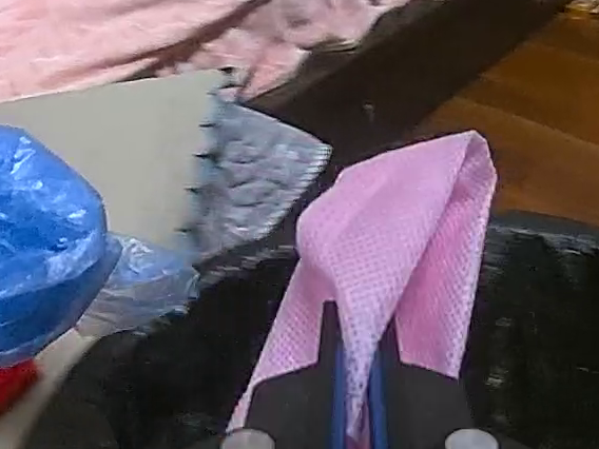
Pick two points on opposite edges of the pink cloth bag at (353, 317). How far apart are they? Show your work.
Real size ≈ 3.9 cm
Edge pixels: (285, 295), (463, 354)
Size in pixels = √((463 - 285)² + (354 - 295)²) = 188 px
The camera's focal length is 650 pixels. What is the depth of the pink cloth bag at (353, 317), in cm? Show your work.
Depth = focal length × real size / size in pixels = 650 × 3.9 / 188 = 13.5 cm
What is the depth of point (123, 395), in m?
0.253
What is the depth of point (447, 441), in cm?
7.9
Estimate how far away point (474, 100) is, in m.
1.314
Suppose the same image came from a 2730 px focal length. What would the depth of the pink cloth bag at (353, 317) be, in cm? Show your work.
Depth = focal length × real size / size in pixels = 2730 × 3.9 / 188 = 56.6 cm
